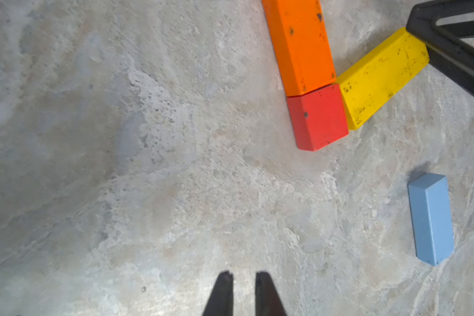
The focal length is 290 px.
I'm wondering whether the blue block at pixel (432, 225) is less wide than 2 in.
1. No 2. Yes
2.
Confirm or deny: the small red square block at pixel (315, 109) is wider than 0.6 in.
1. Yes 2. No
1.
